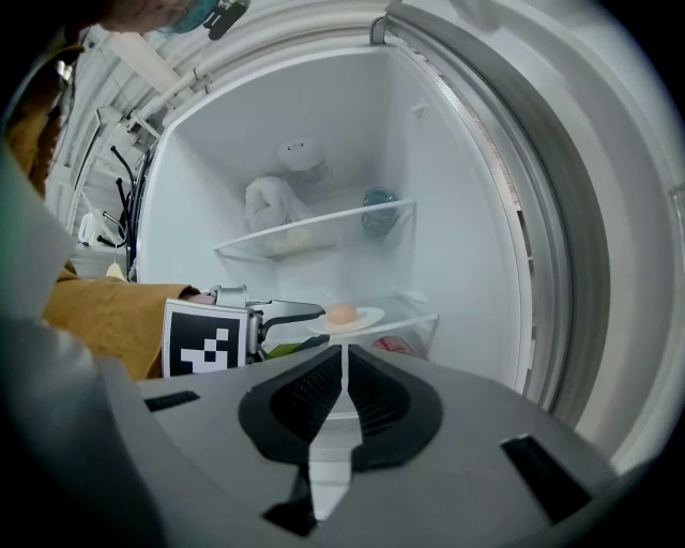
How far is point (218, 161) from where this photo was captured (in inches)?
10.83

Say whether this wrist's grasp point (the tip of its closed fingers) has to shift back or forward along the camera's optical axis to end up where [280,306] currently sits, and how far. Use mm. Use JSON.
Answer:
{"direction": "forward", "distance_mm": 70}

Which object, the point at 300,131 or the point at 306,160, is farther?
the point at 306,160

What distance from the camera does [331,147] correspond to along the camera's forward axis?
33.1 cm

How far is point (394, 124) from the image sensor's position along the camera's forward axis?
0.232 meters

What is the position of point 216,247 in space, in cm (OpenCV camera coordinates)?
(-26.3, -4.8, 28.6)

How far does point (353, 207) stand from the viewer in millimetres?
538

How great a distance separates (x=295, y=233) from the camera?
0.441 m

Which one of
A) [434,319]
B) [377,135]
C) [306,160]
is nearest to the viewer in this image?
[434,319]

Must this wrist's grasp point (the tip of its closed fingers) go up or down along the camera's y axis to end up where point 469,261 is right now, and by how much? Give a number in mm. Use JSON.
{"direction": "up", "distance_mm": 64}

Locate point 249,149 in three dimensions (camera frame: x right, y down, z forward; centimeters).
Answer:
(-20.6, -26.8, 27.8)

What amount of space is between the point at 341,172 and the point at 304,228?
0.202 meters

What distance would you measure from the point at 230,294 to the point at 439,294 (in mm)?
289

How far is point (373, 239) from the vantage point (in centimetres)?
53.1

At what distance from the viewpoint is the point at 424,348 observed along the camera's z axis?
31.2 cm

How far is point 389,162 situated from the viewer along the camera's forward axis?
0.317 m

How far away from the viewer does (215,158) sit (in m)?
0.265

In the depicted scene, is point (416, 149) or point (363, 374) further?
point (416, 149)

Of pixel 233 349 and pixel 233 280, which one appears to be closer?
pixel 233 349

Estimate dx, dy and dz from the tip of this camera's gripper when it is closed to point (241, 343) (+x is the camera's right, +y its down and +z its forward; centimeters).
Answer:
(-6.2, -0.4, -1.3)

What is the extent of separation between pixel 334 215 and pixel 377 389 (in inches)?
9.77

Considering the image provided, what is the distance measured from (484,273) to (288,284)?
0.539 metres

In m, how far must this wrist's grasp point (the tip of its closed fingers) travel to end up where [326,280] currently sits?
0.440

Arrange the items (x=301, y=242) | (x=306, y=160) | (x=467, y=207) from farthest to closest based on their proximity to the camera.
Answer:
(x=301, y=242) > (x=306, y=160) > (x=467, y=207)

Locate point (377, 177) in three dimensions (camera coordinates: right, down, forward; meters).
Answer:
(0.098, -0.272, 0.428)

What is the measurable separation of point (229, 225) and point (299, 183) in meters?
0.233

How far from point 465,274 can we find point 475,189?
0.100 meters
